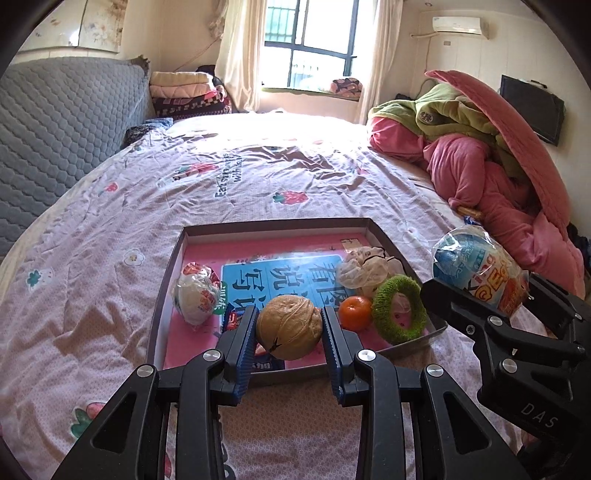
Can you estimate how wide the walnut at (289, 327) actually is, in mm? 32 mm
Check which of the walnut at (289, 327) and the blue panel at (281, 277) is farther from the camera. the blue panel
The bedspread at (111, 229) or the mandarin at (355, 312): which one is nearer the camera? the mandarin
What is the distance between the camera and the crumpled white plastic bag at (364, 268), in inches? 9.7 in
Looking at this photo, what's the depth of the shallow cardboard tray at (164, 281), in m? 0.235 m
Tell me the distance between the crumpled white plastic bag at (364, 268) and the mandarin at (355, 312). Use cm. 5.3 cm
